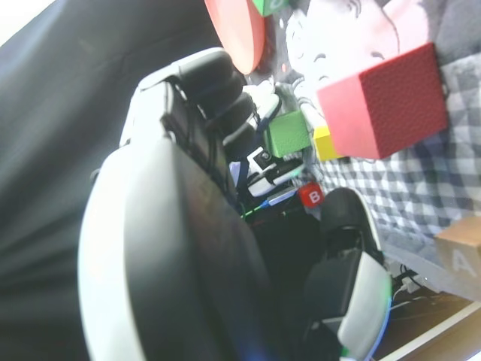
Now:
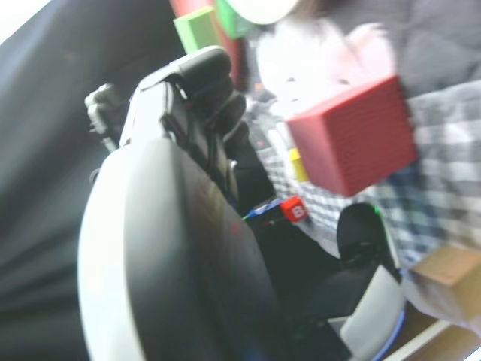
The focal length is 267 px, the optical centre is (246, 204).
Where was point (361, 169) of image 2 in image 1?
[393, 132]
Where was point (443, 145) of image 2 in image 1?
[475, 109]
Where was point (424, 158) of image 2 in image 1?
[455, 125]
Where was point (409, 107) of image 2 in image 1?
[443, 75]
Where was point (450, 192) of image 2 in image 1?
[478, 158]
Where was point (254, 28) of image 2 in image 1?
[286, 5]
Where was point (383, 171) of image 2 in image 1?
[414, 136]
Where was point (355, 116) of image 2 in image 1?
[390, 81]
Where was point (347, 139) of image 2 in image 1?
[382, 102]
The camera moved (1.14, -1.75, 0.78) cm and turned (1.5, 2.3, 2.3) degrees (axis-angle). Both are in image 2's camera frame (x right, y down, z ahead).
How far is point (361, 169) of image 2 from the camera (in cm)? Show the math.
Same point in image 1: (393, 132)
Lens distortion: too large to triangulate
Estimated depth ≈ 11.3 cm
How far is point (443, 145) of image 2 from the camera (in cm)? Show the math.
Same point in image 1: (475, 109)
Lens distortion: too large to triangulate
Estimated depth ≈ 10.6 cm
